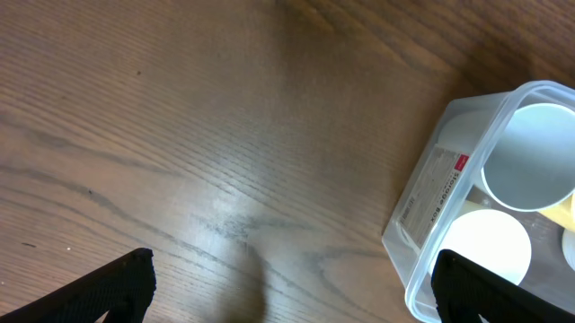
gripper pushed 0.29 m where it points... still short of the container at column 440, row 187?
no

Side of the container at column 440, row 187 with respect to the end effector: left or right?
right

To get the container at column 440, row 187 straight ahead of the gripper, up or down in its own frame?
down

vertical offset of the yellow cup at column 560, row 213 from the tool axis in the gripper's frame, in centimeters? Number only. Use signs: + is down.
6.1

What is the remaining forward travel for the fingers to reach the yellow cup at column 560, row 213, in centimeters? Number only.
11.1

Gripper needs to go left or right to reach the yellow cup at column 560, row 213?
right

